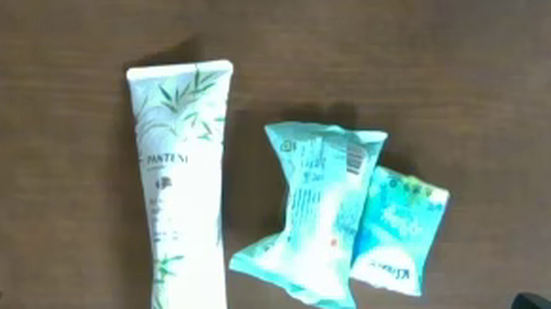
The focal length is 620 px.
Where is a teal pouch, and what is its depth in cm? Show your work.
Location: (298, 258)
Edges: (291, 295), (321, 125)
Span in the image = √((321 - 291)² + (295 - 125)²) = 173 px
Real span ≈ 11.2 cm
Depth = focal length × real span / span in the image = 620 × 11.2 / 173 = 40.1 cm
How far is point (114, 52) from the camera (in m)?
0.45
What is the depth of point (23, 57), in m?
0.45
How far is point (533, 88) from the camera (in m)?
0.45
